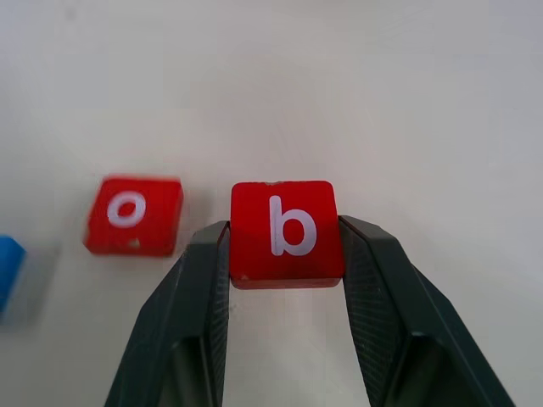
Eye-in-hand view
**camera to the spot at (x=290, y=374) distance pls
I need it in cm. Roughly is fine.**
roughly 9 centimetres

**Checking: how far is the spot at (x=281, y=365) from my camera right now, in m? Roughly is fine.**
roughly 0.10 metres

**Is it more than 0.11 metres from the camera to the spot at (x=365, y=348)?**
nope

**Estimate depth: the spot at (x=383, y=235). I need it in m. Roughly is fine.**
roughly 0.08 metres

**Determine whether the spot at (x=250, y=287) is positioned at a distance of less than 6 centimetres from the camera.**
nope

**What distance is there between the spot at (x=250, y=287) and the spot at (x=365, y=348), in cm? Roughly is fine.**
roughly 4 centimetres

